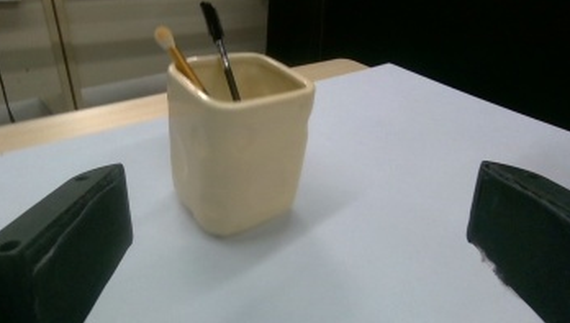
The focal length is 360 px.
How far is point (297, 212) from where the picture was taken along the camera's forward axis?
0.976ft

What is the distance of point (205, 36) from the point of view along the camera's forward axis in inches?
63.55

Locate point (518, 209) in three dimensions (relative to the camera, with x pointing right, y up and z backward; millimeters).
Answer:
(50, -10, -79)

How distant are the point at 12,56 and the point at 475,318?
1401mm

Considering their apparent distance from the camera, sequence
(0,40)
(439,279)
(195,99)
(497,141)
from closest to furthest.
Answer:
(195,99)
(439,279)
(497,141)
(0,40)

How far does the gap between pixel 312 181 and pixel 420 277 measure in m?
0.123

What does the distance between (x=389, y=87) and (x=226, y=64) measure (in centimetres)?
36.8

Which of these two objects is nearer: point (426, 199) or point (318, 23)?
point (426, 199)

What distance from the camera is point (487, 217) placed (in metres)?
0.088

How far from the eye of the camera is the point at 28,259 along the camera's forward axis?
0.177 feet

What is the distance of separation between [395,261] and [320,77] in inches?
16.13

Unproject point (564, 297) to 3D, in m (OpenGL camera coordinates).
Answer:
(0.052, -0.026, -0.070)

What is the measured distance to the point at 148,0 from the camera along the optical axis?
134.2 cm

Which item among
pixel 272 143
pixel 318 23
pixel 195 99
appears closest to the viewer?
pixel 195 99

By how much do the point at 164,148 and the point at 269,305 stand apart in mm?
196

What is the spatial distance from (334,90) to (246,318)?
0.380 meters

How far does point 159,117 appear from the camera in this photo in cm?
43.3

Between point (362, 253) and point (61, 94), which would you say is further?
point (61, 94)

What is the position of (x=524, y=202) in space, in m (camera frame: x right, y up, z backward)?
(0.050, -0.009, -0.078)

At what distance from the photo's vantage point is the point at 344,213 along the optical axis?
0.994ft

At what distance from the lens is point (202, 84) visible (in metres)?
0.263

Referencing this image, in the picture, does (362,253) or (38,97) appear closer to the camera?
(362,253)

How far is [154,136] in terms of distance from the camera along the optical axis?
0.362 meters
